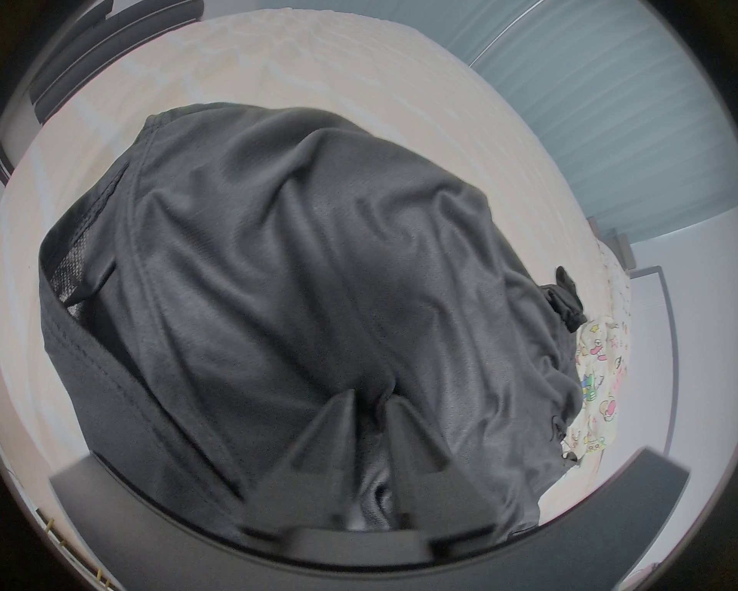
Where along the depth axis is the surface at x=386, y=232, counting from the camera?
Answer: It's about 4in away.
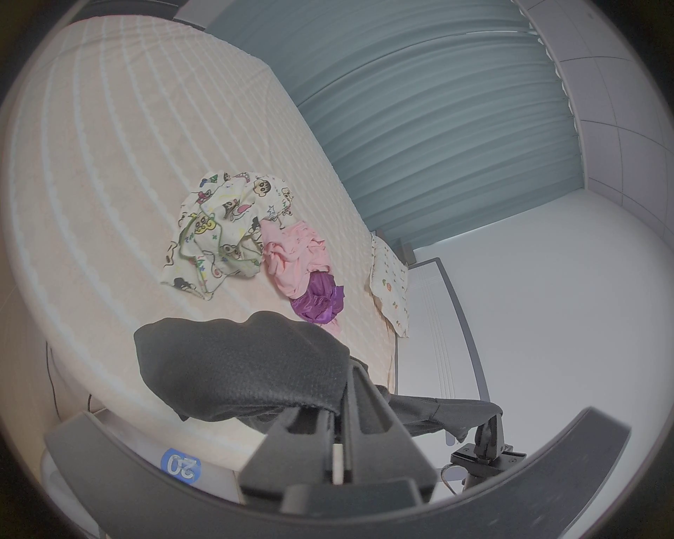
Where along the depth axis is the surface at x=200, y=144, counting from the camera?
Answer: It's about 12in away.
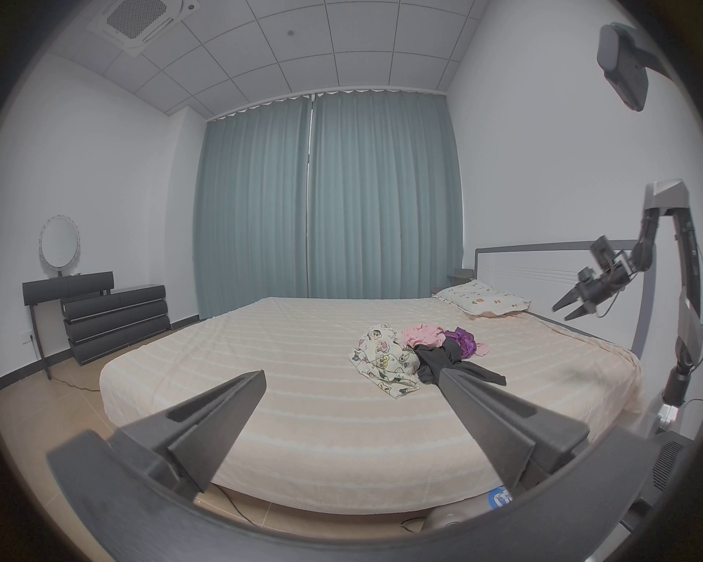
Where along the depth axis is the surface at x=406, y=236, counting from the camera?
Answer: It's about 76in away.
